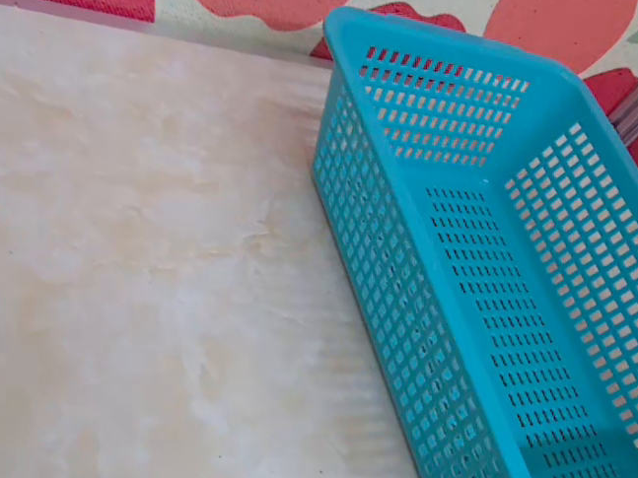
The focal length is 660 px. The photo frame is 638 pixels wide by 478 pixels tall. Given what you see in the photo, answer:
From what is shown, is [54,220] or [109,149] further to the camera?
[109,149]

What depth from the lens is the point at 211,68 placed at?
0.53 meters

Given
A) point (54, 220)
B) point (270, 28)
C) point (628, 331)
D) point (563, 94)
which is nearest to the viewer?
point (54, 220)

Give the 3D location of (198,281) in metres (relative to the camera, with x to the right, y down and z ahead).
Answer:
(-0.074, 0.026, 0.408)

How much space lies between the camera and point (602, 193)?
539mm

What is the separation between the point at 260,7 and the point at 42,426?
0.40 m

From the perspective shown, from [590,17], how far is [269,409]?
567 millimetres

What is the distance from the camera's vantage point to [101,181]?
41.8 cm

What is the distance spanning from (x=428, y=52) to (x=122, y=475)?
34.7cm

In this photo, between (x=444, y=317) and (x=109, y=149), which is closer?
(x=444, y=317)

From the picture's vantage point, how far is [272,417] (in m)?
0.37

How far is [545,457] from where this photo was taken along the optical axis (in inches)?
17.74

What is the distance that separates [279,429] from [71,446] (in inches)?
4.51

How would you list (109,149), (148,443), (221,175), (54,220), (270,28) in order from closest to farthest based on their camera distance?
(148,443) < (54,220) < (109,149) < (221,175) < (270,28)

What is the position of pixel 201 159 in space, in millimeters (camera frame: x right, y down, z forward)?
(-82, -49, 472)

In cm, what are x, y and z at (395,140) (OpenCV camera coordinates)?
(6.0, -6.9, 54.0)

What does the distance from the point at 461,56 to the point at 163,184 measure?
0.24 metres

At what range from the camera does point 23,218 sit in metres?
0.38

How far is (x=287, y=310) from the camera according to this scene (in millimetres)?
426

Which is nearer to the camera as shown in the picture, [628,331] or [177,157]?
[177,157]

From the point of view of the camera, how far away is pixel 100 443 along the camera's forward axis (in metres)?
0.32

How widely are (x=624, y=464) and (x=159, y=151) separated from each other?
0.39 metres

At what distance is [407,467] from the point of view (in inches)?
15.56
